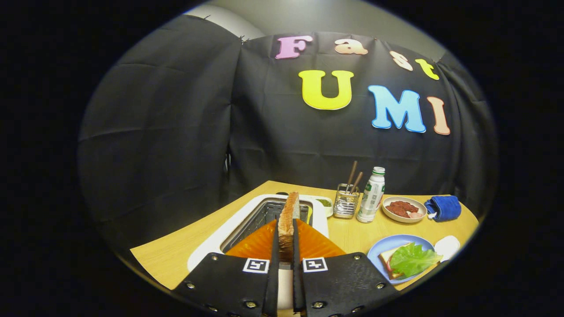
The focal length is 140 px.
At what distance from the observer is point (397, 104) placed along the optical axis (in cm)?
55.3

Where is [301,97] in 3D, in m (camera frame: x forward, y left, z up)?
(0.727, -0.088, 0.414)

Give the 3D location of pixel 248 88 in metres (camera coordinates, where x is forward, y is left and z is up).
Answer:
(0.753, 0.233, 0.518)

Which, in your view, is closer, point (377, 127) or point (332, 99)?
point (377, 127)

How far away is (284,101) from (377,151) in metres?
0.601

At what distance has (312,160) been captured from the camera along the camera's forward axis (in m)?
0.745

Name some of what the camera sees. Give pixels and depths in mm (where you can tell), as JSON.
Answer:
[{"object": "blue plate", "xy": [382, 247], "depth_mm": 212}, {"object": "blue cloth", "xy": [444, 208]}, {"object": "green lettuce leaf", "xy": [413, 259]}, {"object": "wooden table", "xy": [176, 253]}, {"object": "white bottle", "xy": [371, 195], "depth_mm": 352}, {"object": "white toaster", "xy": [211, 249], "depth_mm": 94}]

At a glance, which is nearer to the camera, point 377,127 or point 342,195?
point 342,195

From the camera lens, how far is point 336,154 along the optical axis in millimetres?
708

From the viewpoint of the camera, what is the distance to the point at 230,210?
17.66 inches

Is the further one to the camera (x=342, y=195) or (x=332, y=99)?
(x=332, y=99)

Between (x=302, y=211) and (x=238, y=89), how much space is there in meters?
0.888

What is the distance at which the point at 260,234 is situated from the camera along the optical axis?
10.9cm

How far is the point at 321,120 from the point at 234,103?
1.813ft

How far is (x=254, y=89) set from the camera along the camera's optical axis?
752 mm

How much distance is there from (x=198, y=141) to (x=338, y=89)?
0.827m

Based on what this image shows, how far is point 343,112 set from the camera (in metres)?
0.677

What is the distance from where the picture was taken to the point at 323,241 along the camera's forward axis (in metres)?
0.091
